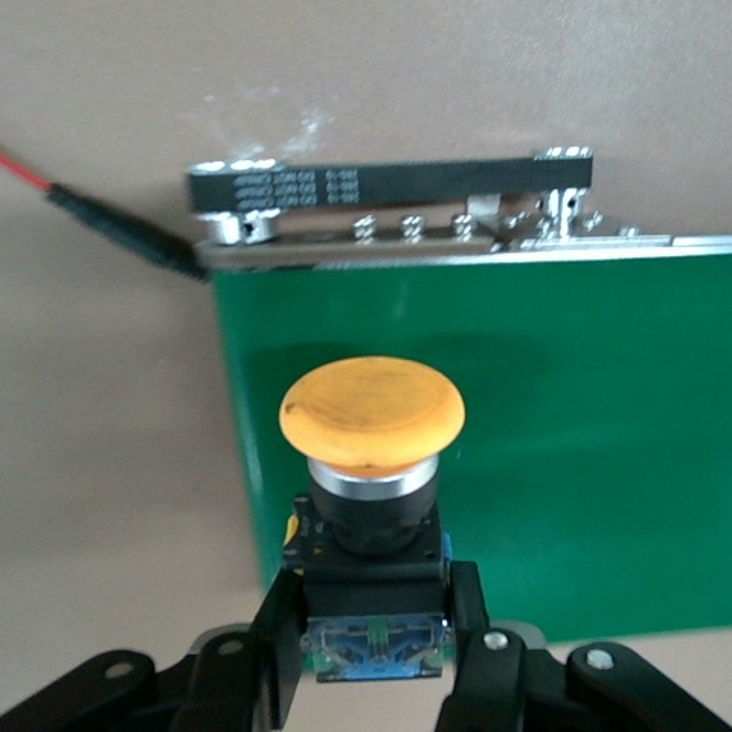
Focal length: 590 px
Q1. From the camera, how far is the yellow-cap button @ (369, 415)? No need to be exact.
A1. 0.12 metres.

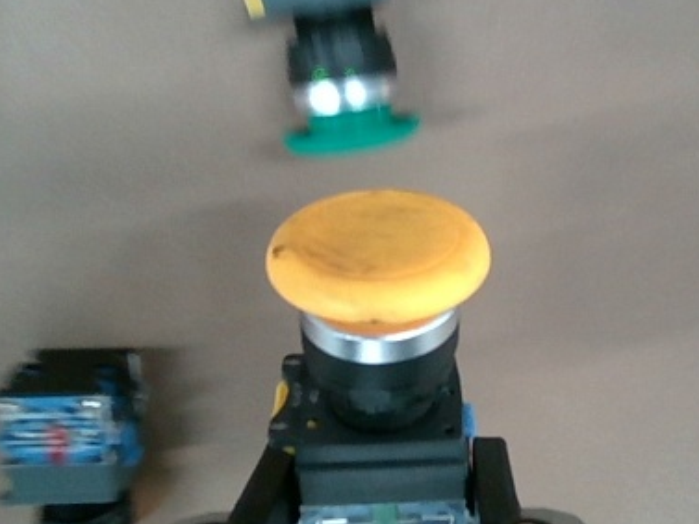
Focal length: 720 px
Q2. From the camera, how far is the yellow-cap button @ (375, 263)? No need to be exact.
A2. 0.12 metres.

